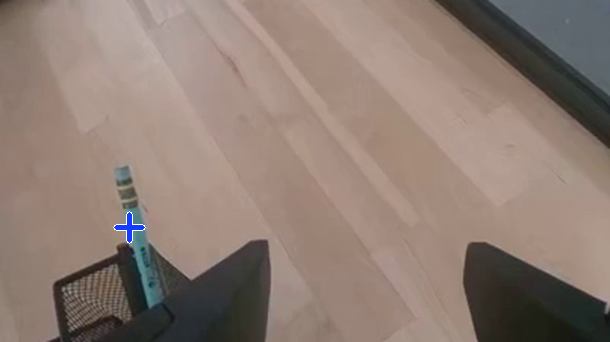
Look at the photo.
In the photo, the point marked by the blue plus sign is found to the left of the gripper.
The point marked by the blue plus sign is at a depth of 242 millimetres.
